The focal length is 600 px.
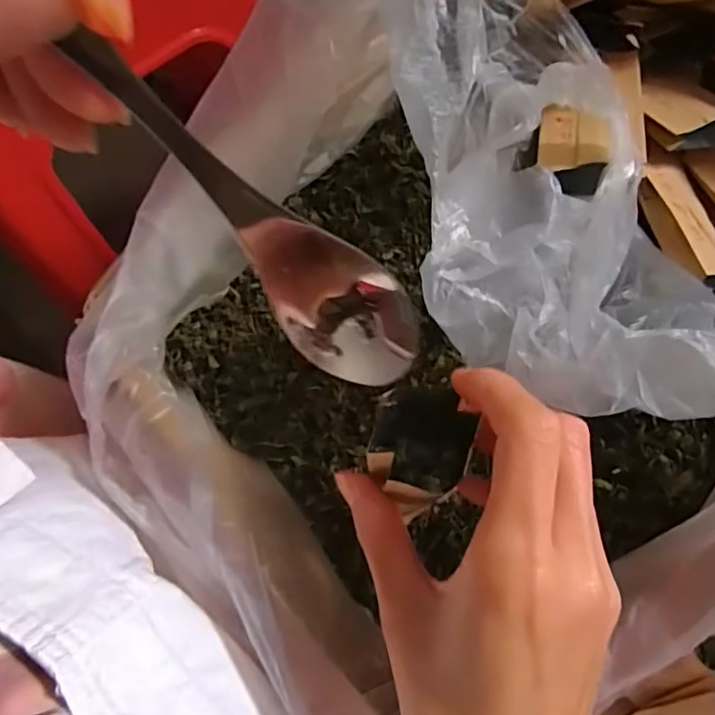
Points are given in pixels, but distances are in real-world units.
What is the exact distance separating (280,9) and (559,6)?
12.7cm

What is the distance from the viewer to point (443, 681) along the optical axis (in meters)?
0.171

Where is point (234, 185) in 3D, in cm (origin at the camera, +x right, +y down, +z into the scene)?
(-2.7, -4.0, 14.5)

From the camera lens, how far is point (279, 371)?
0.335 meters

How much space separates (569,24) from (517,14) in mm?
24

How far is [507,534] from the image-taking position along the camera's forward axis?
0.160m

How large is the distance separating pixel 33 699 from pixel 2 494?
0.257 feet

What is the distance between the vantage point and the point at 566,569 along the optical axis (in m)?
0.163

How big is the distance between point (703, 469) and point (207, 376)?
0.808 ft

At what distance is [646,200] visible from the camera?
1.037 feet

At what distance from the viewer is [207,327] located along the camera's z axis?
1.058 feet

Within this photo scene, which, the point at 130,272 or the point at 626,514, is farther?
the point at 130,272

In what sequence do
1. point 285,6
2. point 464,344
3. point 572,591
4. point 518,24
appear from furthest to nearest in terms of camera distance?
point 518,24 > point 285,6 > point 464,344 > point 572,591

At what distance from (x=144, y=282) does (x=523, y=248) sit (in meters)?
0.174

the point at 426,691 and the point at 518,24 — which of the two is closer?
the point at 426,691

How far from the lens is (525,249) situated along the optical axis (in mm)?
209

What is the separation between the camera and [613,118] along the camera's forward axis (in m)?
0.269

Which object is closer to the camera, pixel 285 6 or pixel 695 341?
pixel 695 341

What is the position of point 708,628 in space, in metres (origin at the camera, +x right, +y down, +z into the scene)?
(0.124, 0.096, 0.194)

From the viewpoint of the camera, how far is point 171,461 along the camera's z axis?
10.44 inches

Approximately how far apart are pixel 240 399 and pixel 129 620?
13.0cm

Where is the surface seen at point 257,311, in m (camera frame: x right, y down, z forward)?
(-0.051, -0.024, 0.328)

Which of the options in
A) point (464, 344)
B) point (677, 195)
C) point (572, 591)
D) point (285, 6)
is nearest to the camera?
point (572, 591)
